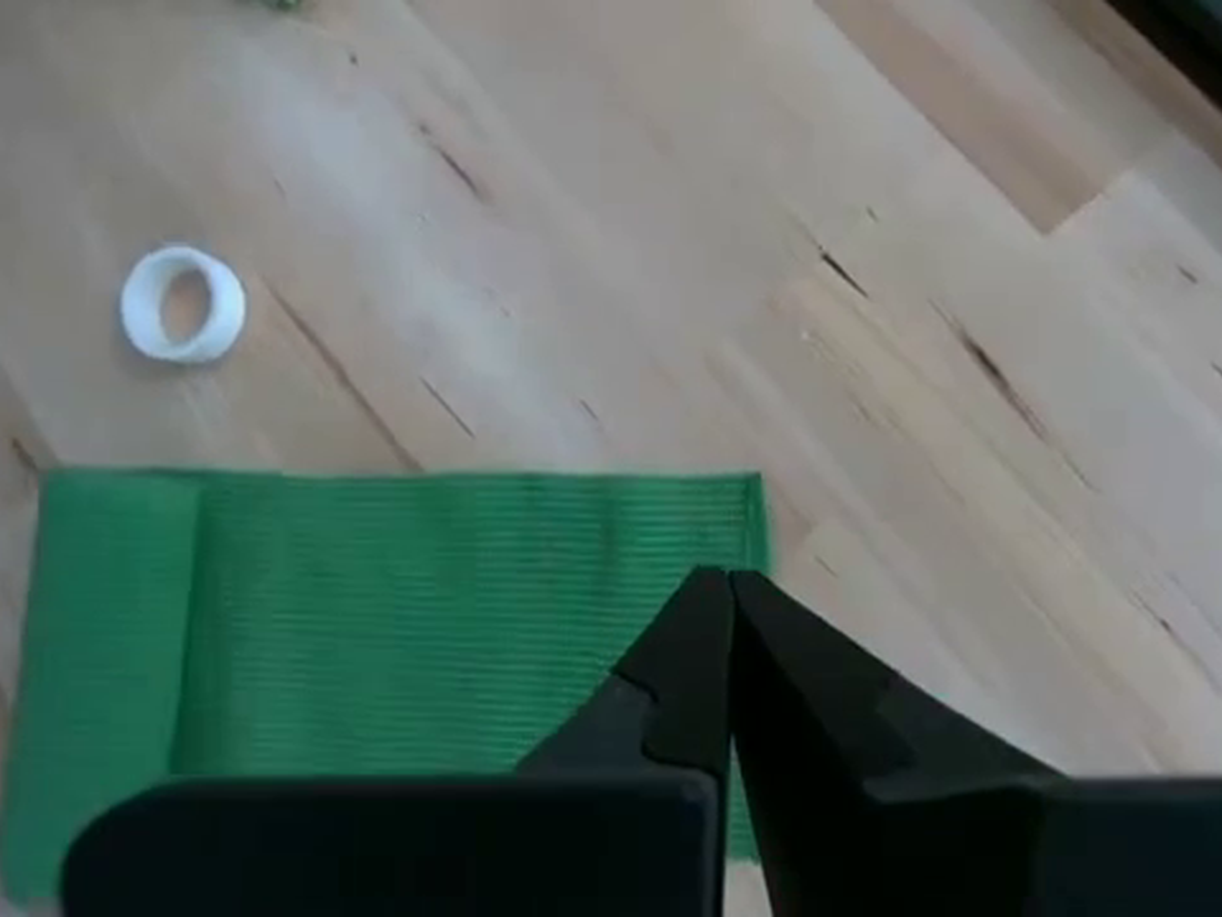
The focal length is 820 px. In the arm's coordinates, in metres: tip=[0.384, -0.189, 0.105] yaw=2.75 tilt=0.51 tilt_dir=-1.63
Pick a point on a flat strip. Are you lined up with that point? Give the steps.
Flat strip: at (388, 640)
Where the gripper would land: (769, 584)
Gap right in the image ≈ -0.108 m
Gap up in the image ≈ -0.017 m
Image right, in the arm's axes = (cos(yaw), sin(yaw)) = (cos(2.75), sin(2.75)) = (-0.924, 0.382)
Image up, in the arm's axes = (-sin(yaw), cos(yaw)) = (-0.382, -0.924)
Move = gap right · image right + gap up · image up = -0.108 · (-0.924, 0.382) + (-0.017) · (-0.382, -0.924) = (0.106, -0.026) m
Target = tip + move = (0.384, -0.189) + (0.106, -0.026) = (0.490, -0.215) m
Distance to move = √(0.106² + (-0.026)²) = 0.109 m
Lined up (within 0.02 m)? 0.109 ≥ 0.02, so no
